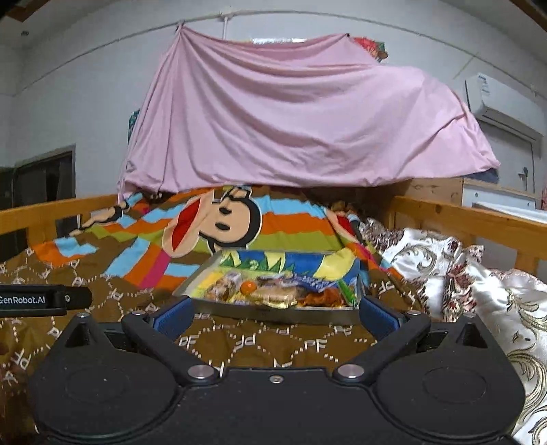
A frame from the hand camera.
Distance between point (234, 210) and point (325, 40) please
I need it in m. The direct distance between point (234, 210) and point (325, 40) works out to 1.057 m.
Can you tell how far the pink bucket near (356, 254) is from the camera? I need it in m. I can't tell, because I don't see any pink bucket.
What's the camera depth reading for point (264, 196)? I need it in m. From the viewpoint of this photo, point (264, 196) is 0.856 m away.
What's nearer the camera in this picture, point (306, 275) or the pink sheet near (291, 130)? For point (306, 275) versus the pink sheet near (291, 130), closer to the camera is point (306, 275).
